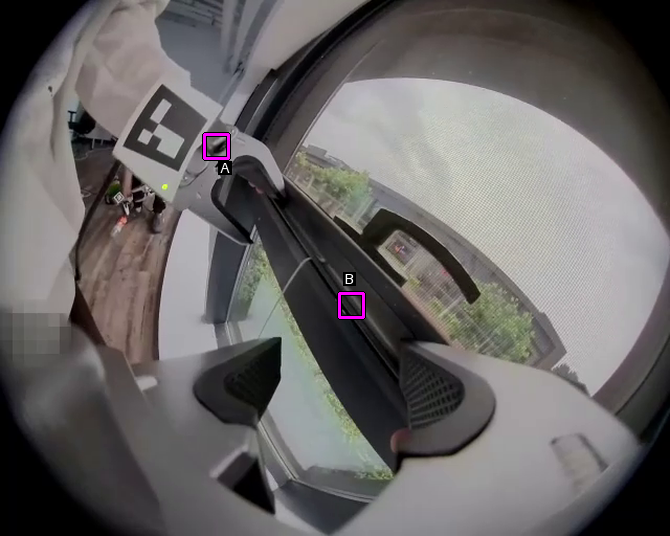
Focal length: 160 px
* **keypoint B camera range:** 9.1 centimeters
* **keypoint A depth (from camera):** 9.5 centimeters
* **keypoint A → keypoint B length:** 16.7 centimeters
